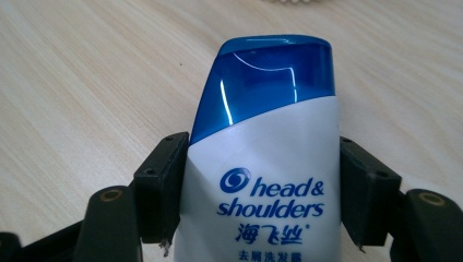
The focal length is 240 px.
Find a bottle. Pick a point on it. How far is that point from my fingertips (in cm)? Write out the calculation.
Where the fingertips would meet: pixel (249, 149), depth ≈ 11.2 cm
Bottle: pixel (261, 210), depth ≈ 7.4 cm
Forward = object depth − fingertip depth = 7.4 − 11.2 = -3.8 cm
Right of the fingertips ≈ 0.1 cm
Down from the fingertips ≈ 1.6 cm
Total distance = √(forward² + right² + down²) = √((-3.8)² + 0.1² + 1.6²) = 4.1 cm
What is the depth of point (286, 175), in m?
0.074
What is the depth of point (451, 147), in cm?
12.5
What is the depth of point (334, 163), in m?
0.079
